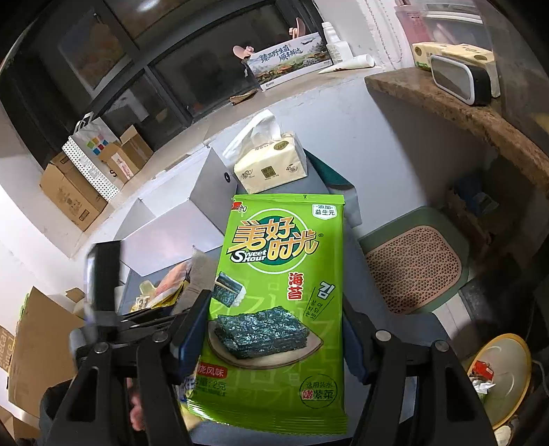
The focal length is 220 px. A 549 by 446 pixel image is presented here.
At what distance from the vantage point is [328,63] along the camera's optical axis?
0.646 metres

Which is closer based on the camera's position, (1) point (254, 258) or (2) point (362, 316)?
(2) point (362, 316)

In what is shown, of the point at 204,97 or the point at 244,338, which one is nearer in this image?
the point at 244,338

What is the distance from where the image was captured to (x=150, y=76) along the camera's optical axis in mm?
727

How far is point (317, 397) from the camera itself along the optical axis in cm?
7.0

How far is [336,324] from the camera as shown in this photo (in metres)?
0.090

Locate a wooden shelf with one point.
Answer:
(459, 112)

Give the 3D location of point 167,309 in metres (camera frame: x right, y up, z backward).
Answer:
(-0.130, -0.103, -0.222)

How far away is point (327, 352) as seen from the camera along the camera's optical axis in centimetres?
8.2

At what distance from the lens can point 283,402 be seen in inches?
2.75

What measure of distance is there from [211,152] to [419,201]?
0.814 m

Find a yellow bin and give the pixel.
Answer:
[500, 377]

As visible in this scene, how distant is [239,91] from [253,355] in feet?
3.560

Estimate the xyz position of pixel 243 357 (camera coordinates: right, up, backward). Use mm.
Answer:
(-14, -61, -84)

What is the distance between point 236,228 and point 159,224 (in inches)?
11.37

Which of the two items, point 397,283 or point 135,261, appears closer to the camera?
point 135,261

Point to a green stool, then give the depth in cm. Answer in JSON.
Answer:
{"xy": [413, 269], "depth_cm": 73.0}

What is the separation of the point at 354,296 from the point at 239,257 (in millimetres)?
176

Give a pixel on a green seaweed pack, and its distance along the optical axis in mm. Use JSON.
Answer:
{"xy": [277, 294], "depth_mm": 101}

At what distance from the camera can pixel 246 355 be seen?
84 mm

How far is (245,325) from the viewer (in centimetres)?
9.3
